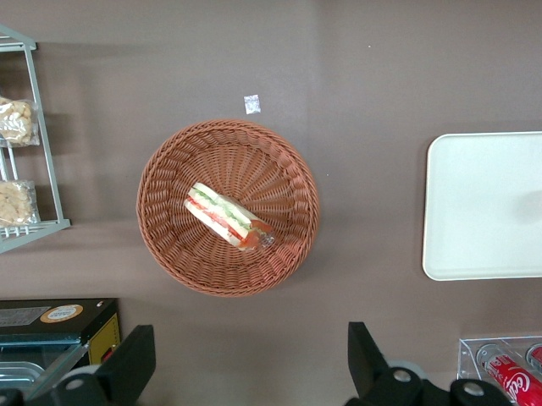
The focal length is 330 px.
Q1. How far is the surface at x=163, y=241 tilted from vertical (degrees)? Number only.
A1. 33

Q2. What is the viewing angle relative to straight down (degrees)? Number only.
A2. 10

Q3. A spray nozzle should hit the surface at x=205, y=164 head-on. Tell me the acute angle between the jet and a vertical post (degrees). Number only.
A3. 4

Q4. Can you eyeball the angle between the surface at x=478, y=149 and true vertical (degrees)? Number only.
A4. 89

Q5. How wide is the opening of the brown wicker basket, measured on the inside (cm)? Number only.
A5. 27

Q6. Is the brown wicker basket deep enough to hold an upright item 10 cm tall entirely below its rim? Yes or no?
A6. No

